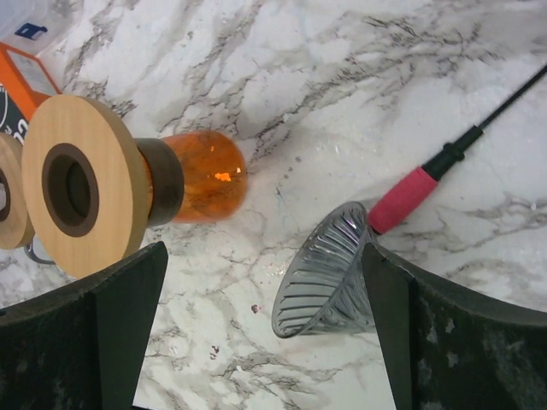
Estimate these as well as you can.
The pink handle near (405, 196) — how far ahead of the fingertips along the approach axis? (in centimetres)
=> 7.4 centimetres or so.
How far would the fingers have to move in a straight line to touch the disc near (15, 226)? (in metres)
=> roughly 0.307 metres
